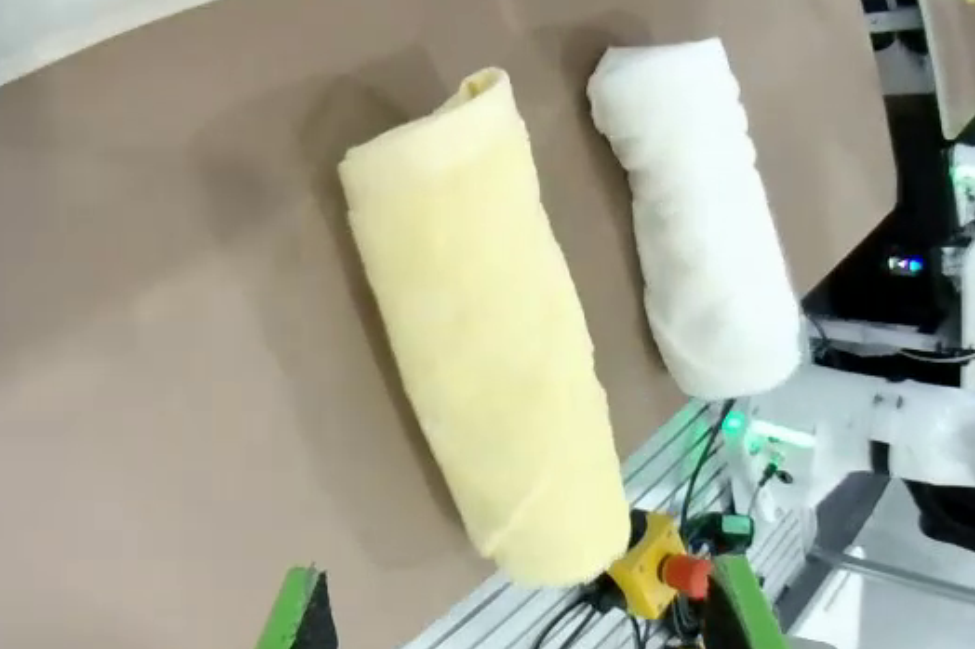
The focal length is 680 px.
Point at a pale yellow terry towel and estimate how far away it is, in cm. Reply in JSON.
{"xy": [466, 270], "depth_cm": 24.7}
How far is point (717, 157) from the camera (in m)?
0.332
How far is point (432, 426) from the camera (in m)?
0.289
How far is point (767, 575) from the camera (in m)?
0.909
